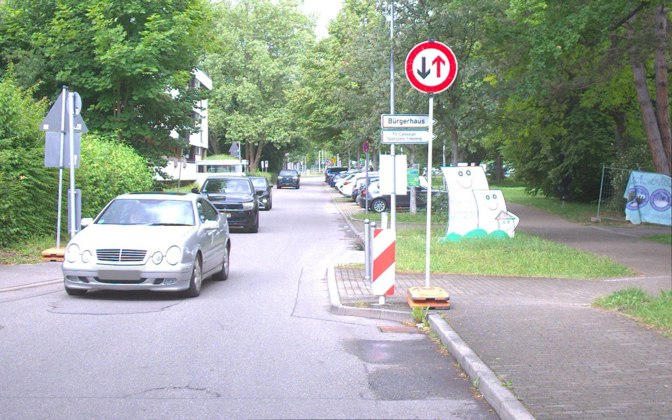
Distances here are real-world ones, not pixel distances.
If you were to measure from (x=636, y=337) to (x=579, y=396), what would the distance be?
2877 millimetres

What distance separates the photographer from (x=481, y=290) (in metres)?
16.9

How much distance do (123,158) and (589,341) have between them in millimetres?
21638

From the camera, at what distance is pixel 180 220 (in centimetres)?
1868

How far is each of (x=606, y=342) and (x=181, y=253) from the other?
22.0 feet

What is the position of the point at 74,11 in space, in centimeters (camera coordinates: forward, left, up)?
(3652, 789, 589)

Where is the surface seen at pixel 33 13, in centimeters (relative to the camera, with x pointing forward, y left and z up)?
(3688, 924, 587)

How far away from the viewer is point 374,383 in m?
9.19

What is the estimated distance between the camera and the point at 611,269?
2161cm

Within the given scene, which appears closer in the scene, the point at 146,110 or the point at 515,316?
the point at 515,316

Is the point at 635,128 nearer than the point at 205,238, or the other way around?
the point at 205,238

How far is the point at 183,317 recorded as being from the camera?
13.3 m

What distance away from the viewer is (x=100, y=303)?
48.8 ft

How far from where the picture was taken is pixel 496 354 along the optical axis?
32.6ft

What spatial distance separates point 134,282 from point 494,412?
8209 mm

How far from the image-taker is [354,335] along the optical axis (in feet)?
39.3

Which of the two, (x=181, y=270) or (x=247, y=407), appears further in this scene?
(x=181, y=270)

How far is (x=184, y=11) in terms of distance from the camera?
3763cm

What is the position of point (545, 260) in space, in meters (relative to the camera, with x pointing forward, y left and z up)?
(22.54, -3.97, -1.03)

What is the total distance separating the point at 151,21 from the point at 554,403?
30.3 meters

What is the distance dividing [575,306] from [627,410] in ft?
22.9

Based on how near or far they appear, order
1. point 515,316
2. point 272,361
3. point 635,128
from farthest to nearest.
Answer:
point 635,128 > point 515,316 > point 272,361

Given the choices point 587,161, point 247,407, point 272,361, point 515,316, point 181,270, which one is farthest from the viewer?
point 587,161
